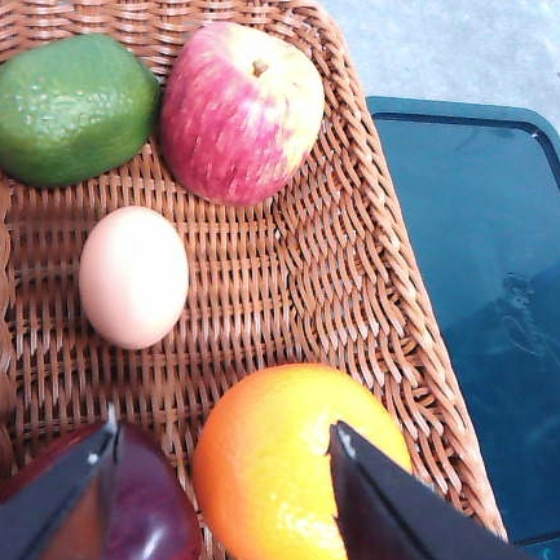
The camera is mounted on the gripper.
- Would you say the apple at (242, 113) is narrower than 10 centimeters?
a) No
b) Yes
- b
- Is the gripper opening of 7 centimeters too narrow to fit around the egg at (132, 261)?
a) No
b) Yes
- a
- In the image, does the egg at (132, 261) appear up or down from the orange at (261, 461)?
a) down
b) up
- b
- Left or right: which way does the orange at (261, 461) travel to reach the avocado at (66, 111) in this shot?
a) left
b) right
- a
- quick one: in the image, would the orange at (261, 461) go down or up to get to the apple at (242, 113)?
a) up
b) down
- a
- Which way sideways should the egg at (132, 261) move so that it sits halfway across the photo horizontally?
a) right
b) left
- a
